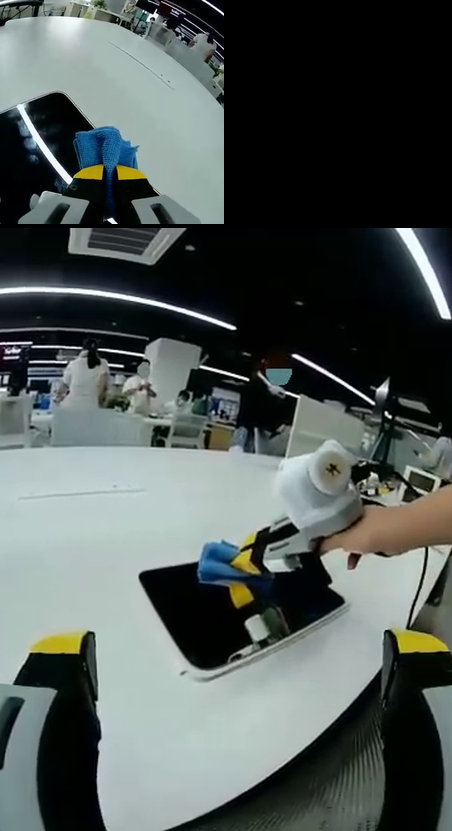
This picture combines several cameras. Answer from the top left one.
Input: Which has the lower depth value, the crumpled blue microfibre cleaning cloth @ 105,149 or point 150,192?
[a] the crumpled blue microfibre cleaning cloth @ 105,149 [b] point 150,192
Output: [b]
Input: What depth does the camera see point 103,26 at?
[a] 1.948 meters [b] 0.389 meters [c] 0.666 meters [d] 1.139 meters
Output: [c]
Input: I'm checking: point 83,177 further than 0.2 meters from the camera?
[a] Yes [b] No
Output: [b]
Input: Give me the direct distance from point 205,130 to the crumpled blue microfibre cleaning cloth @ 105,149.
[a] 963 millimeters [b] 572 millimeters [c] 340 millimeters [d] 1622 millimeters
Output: [c]
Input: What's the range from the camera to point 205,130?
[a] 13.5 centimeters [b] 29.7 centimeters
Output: [b]
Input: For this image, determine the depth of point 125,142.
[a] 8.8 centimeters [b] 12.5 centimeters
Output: [b]
